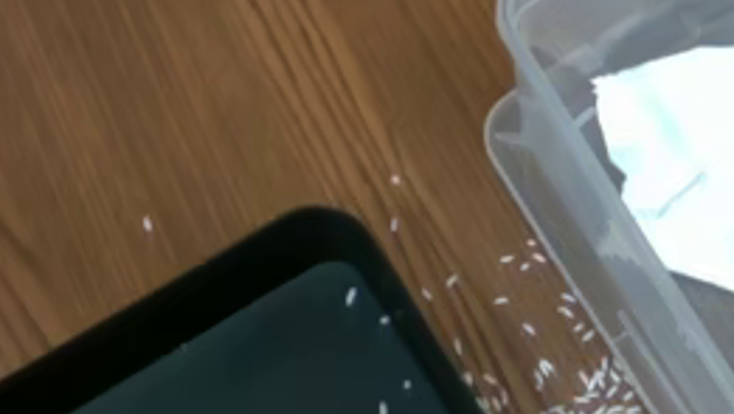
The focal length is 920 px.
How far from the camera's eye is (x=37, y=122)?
45.1cm

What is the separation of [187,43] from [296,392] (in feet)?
0.577

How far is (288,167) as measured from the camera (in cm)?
42.7

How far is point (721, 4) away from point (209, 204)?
24.9cm

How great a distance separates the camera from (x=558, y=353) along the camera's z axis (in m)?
0.379

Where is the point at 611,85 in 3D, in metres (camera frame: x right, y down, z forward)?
(0.109, -0.054, 0.404)

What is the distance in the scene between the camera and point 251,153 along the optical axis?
43.2 centimetres

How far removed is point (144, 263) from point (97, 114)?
0.077m

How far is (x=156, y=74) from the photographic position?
1.484 feet

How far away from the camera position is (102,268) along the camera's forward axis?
16.52 inches

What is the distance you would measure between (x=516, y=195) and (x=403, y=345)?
84 mm

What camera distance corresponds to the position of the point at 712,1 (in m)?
0.412

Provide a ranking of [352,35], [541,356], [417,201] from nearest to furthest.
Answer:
1. [541,356]
2. [417,201]
3. [352,35]

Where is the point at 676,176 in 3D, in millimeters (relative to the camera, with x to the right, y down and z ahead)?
(132, -14, 381)

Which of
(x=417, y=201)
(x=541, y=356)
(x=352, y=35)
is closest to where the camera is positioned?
(x=541, y=356)

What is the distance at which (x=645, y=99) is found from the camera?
15.63 inches

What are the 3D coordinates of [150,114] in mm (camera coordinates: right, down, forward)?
(-96, -40, 445)

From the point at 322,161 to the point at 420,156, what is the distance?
44 mm

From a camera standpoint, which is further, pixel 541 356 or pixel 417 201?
pixel 417 201

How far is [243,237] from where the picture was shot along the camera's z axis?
41.6 centimetres

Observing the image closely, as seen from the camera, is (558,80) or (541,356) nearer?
(541,356)

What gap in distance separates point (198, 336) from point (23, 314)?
0.253 ft
